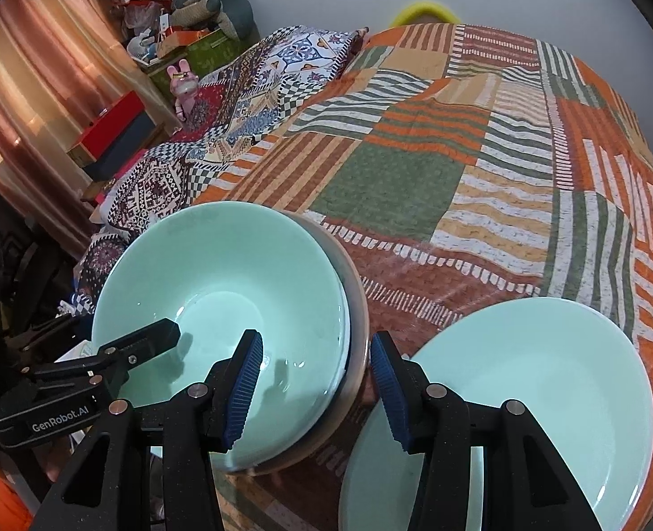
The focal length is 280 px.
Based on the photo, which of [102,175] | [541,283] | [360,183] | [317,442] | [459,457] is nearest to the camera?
[459,457]

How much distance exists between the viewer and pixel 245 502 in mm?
111

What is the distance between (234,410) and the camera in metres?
0.073

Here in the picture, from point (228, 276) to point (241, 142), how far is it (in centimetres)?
38.6

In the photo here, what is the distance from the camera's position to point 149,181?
0.534 meters

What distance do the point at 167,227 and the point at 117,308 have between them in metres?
0.061

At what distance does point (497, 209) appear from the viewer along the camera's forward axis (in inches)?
6.92

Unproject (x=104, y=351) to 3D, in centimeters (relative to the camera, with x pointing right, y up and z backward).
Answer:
(-11.0, -4.2, -10.0)

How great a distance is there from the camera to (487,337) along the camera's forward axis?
0.118 m

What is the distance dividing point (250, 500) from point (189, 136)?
2.605 feet

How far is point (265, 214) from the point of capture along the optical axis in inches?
5.91

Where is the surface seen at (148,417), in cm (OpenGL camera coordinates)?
(-5.3, -4.6, -6.2)

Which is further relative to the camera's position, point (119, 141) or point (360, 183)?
point (119, 141)

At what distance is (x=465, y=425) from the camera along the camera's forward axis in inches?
2.30

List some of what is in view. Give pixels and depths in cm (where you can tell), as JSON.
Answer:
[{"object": "patchwork bedspread", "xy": [456, 162], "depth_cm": 21.5}, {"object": "mint-green plate", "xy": [536, 404]}, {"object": "yellow ring", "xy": [420, 12]}]

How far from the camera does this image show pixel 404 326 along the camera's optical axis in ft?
0.507

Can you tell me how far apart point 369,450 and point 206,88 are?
882 mm

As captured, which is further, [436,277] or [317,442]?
[436,277]
